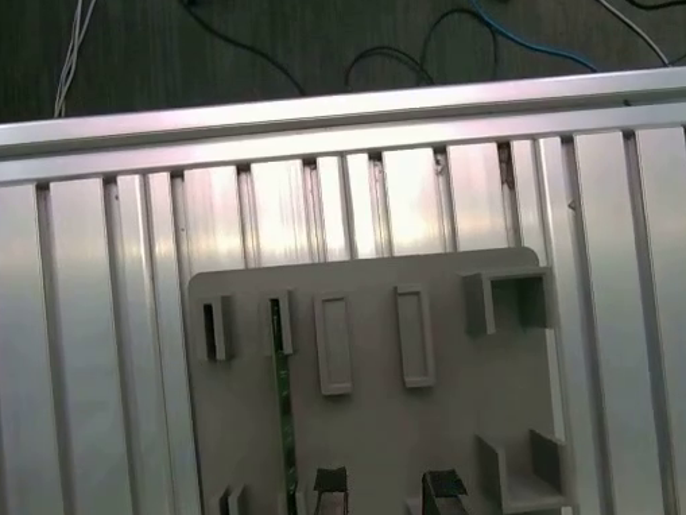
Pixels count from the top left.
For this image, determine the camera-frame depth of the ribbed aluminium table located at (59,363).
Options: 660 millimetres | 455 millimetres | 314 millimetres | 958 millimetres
314 millimetres
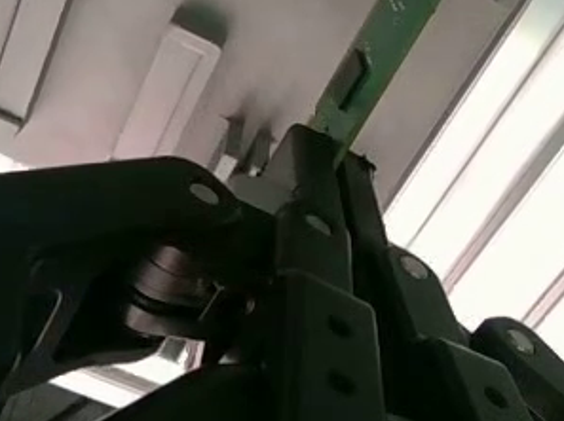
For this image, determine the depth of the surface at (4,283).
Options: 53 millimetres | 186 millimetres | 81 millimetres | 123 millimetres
81 millimetres
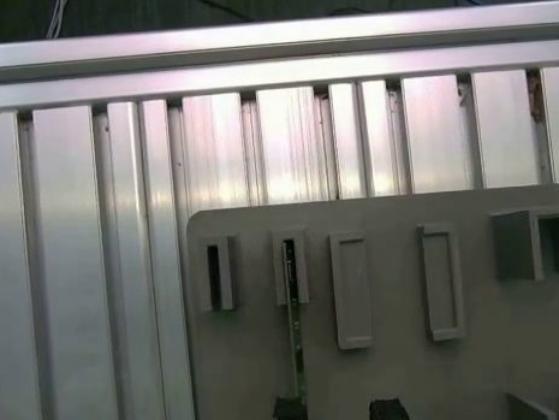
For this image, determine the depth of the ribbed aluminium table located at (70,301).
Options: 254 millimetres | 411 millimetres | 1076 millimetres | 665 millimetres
254 millimetres
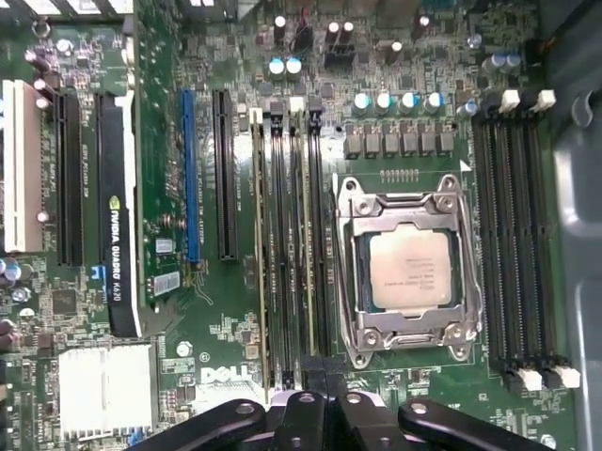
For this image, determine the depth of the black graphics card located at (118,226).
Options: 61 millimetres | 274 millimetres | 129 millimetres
129 millimetres
